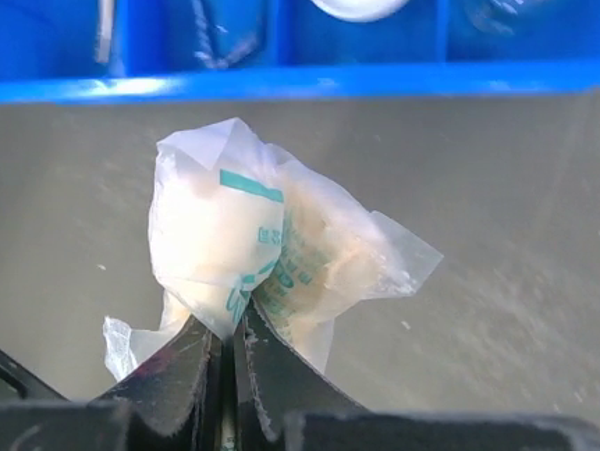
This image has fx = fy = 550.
the surface at (583,73) camera depth: 24 cm
the surface at (472,242) or the surface at (128,89) farther away: the surface at (472,242)
point-to-point distance the surface at (181,22)–the surface at (497,181): 22 cm
